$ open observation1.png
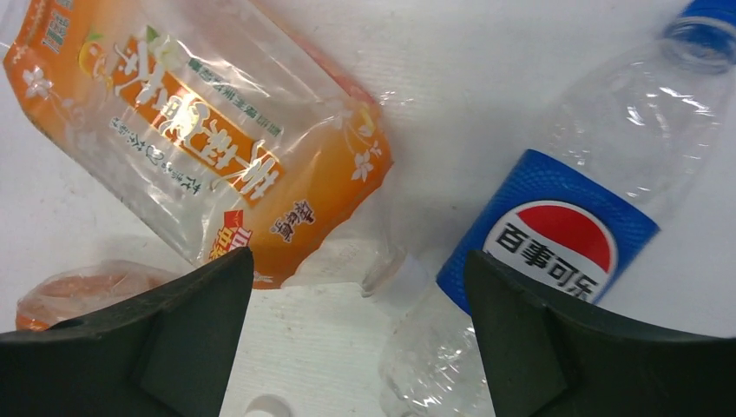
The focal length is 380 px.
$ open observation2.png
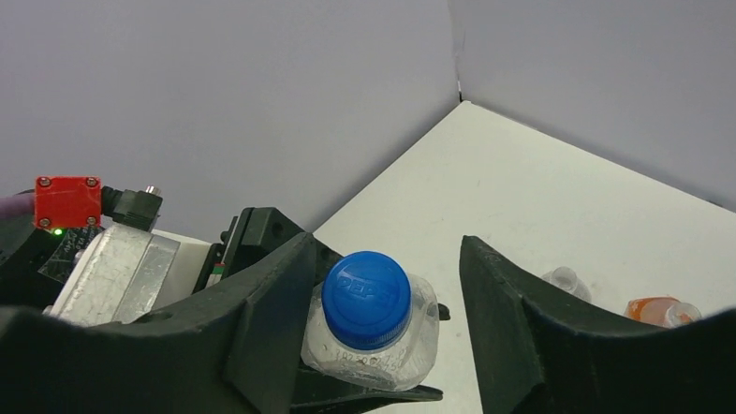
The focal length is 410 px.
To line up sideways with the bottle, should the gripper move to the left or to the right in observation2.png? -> Right.
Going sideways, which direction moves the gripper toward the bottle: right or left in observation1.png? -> Right.
